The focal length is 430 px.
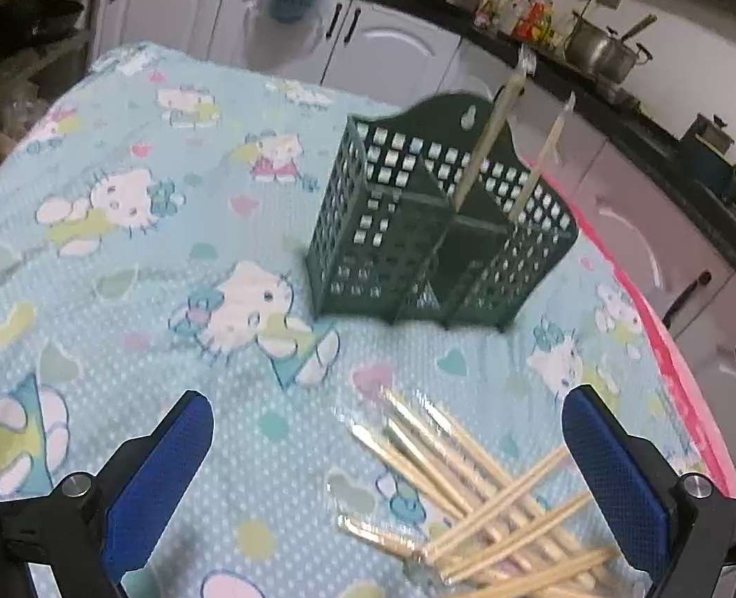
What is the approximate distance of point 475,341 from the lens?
335mm

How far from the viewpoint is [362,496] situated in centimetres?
21.2

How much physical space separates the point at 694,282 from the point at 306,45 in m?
1.277

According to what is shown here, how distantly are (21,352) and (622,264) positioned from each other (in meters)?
0.820

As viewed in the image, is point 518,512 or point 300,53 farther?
point 300,53

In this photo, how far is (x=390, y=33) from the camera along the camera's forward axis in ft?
4.023

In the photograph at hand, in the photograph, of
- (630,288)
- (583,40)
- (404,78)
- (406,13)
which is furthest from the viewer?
(404,78)

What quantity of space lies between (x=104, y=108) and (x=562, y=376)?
553 mm

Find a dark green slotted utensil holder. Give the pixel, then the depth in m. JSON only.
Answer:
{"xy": [439, 241], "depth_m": 0.272}

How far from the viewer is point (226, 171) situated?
38.1 cm

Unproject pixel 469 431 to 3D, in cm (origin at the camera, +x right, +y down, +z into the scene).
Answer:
(6.6, 8.7, 26.8)

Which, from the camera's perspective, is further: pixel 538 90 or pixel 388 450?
pixel 538 90

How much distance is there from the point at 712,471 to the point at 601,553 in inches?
8.98

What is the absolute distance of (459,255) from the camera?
288mm

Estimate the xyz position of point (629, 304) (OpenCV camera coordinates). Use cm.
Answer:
(33.1, 1.0, 47.4)

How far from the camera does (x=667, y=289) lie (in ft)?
1.900

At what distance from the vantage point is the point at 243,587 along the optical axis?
0.514 feet

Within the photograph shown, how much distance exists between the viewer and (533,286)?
0.329 meters
